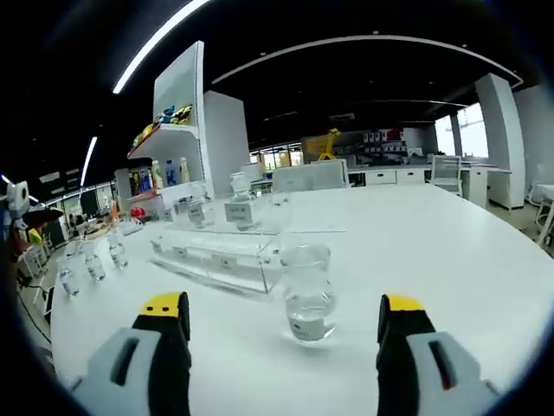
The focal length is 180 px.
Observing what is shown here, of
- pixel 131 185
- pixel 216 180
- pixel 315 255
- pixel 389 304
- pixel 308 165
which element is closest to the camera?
pixel 389 304

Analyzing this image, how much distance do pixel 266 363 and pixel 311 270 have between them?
0.101 meters

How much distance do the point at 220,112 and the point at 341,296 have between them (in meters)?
3.548

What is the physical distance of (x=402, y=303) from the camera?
0.253 feet

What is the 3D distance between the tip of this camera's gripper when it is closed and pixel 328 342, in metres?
0.076

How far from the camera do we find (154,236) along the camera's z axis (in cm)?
57.2

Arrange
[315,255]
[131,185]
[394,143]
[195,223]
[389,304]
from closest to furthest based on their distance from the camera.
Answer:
[389,304], [315,255], [195,223], [394,143], [131,185]

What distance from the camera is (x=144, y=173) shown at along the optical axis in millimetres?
954

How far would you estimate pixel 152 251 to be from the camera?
1.353 ft

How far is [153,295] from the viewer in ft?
0.723

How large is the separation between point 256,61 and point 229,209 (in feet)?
9.961

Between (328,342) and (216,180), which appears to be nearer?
(328,342)

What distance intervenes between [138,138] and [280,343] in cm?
165.6

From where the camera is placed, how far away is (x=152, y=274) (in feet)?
0.953

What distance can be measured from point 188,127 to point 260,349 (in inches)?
47.93

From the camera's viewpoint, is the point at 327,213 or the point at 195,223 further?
the point at 327,213

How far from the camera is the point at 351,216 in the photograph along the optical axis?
0.484 metres

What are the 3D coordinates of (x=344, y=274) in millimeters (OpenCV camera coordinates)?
(85, 94, 240)

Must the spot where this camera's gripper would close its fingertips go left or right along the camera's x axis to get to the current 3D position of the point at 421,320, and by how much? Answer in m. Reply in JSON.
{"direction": "right", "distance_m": 0.057}

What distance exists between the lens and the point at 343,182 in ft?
3.389

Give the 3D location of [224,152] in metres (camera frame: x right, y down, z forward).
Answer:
(-1.066, -0.994, 3.038)

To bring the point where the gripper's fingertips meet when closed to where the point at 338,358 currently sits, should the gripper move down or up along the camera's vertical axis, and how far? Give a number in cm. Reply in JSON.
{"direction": "down", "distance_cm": 7.3}

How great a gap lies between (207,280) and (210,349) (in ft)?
0.477

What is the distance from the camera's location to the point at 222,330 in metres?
0.161

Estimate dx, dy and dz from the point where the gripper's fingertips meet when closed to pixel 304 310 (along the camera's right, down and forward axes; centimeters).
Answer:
(0.4, 2.5, 0.0)

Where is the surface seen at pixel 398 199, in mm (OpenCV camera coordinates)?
(412, -32, 568)

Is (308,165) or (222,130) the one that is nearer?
(308,165)
